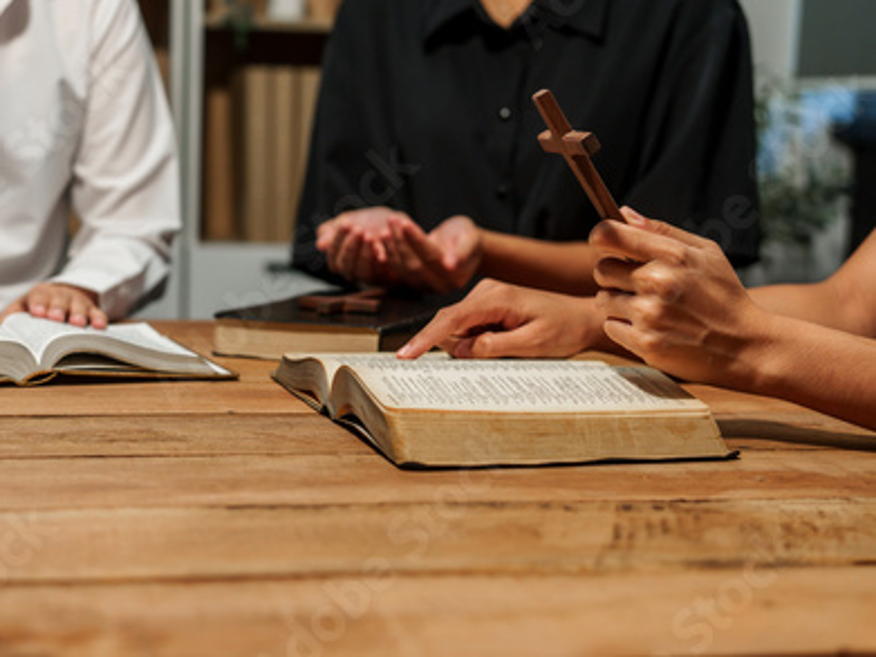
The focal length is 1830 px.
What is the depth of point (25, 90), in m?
1.702
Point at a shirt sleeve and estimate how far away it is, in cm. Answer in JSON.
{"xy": [122, 164], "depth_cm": 175.0}
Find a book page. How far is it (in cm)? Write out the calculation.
Location: (518, 384)
Edges: (343, 362), (702, 406)
Size in the image = √((702 − 343)² + (406 − 362)²) = 362 px
Real size ≈ 21.8 cm
Depth = focal length × real size / size in the image = 1830 × 21.8 / 362 = 110.2 cm
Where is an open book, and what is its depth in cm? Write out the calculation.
Location: (502, 409)
Edges: (274, 377), (718, 431)
Size in the image = √((718 − 274)² + (431 − 377)²) = 447 px
Real size ≈ 26.1 cm
Depth = focal length × real size / size in the image = 1830 × 26.1 / 447 = 106.9 cm
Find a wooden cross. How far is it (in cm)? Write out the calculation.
Location: (574, 153)
Edges: (536, 93), (619, 220)
Size in the image = √((619 − 536)² + (220 − 93)²) = 152 px
Real size ≈ 8.5 cm
Depth = focal length × real size / size in the image = 1830 × 8.5 / 152 = 102.3 cm
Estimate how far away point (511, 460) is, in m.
1.038
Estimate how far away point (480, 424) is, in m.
1.037
